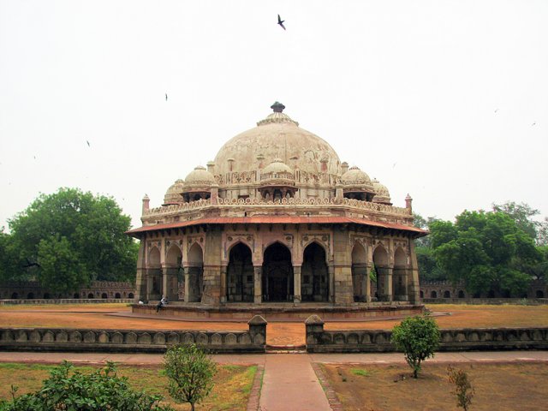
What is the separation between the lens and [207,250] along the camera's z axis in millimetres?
27500

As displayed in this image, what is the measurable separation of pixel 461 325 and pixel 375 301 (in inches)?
327

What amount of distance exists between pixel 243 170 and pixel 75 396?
94.9 feet

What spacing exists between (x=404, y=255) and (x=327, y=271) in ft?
16.6

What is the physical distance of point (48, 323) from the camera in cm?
2253

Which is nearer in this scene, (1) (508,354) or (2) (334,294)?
(1) (508,354)

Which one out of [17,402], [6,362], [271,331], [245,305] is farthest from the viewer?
[245,305]

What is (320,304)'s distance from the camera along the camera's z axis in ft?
89.0

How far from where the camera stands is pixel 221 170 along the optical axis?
115 ft

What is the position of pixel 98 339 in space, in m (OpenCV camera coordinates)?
(-4.75, 3.62, 14.89)

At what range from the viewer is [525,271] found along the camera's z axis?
178 ft

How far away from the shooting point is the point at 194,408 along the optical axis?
9.42 m

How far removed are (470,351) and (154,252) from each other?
22046 millimetres

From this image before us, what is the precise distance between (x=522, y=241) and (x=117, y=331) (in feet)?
148

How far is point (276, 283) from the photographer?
31.1m

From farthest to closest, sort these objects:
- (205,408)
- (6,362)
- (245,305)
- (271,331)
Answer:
(245,305), (271,331), (6,362), (205,408)

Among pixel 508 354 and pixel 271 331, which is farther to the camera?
pixel 271 331

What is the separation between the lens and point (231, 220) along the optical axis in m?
27.0

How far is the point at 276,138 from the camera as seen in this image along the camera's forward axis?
114 feet

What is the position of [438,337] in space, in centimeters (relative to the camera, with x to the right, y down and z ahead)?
(372, 298, 1243)

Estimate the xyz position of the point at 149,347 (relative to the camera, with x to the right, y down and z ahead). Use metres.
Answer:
(-3.31, 3.76, 14.64)

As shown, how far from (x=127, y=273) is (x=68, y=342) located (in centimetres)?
3716

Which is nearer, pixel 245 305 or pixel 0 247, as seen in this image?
pixel 245 305
